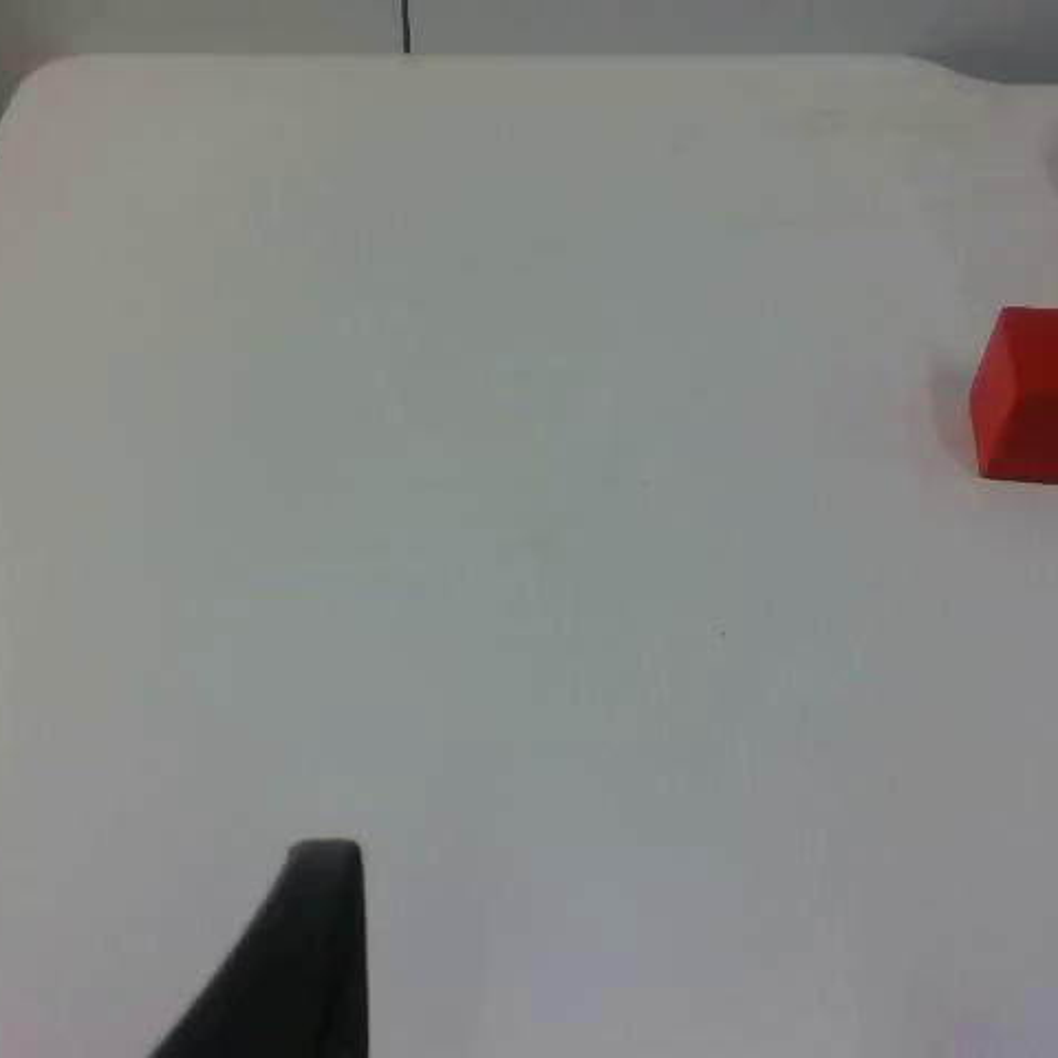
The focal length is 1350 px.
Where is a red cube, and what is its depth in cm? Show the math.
Pixel: (1032, 397)
Edges: (1032, 309), (1032, 481)
Apparent span = 481 - 309 = 172 px
True span ≈ 6.6 cm
Depth = focal length * true span / apparent span = 1350 * 6.6 / 172 = 51.8 cm
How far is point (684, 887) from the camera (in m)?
0.431
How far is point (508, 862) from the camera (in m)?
0.438
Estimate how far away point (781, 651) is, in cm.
48.9
